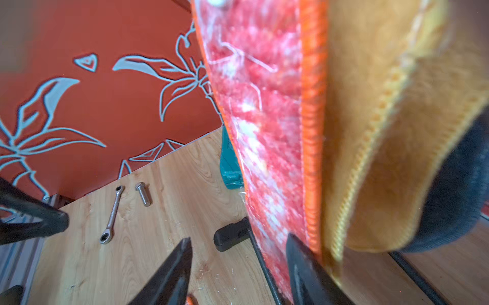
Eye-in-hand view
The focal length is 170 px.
The small wrench at column 112, row 216 sits on which side of the fingers, left or right?
A) right
B) left
Answer:
B
For alignment with the bolt at column 143, row 193, what lateral step should the arm take?
A) 23.3 cm right
B) 23.3 cm left
Answer:
B
